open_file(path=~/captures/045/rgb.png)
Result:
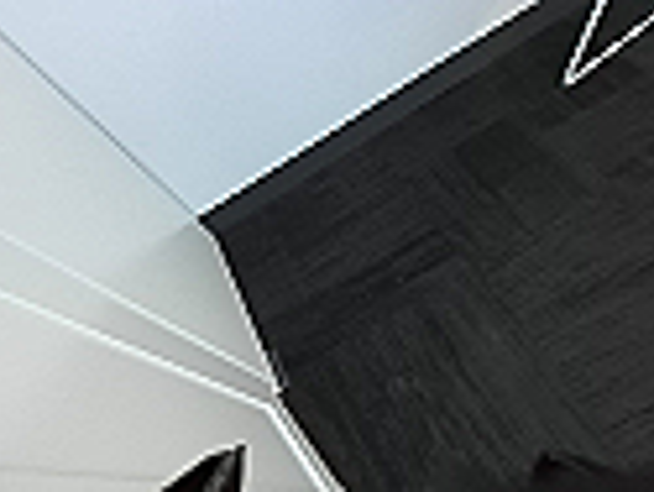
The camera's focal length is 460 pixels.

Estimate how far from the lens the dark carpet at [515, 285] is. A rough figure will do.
1033 millimetres
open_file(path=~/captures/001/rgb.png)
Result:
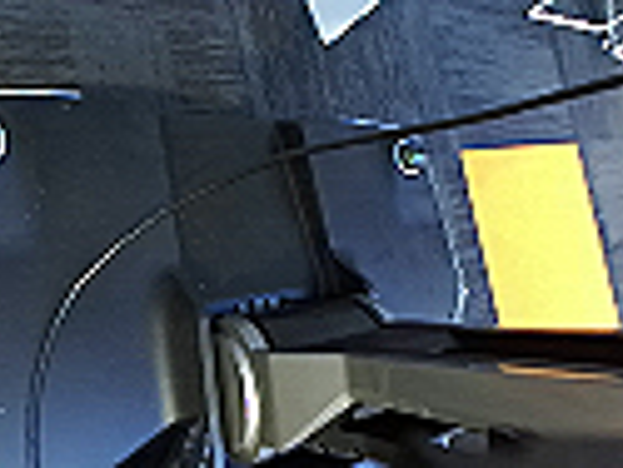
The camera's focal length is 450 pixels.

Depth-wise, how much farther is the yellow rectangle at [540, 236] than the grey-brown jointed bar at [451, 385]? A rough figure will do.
1173 millimetres
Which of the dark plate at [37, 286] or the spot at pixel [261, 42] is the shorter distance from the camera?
The dark plate at [37, 286]
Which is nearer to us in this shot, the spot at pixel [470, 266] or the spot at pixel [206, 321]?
The spot at pixel [206, 321]
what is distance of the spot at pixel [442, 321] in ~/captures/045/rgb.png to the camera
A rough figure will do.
1045 millimetres
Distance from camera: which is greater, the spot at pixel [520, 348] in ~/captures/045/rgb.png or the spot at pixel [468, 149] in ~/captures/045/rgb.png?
The spot at pixel [468, 149] in ~/captures/045/rgb.png
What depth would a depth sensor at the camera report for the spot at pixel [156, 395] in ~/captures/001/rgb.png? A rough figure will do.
388 millimetres
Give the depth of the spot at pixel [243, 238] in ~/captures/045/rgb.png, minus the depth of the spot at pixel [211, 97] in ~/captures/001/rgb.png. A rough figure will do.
518 millimetres
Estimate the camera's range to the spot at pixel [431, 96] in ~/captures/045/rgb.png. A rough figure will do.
1353 millimetres
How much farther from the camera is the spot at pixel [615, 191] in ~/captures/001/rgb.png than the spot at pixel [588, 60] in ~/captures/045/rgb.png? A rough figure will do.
507 millimetres
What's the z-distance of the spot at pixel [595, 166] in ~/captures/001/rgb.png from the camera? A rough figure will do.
1692 millimetres
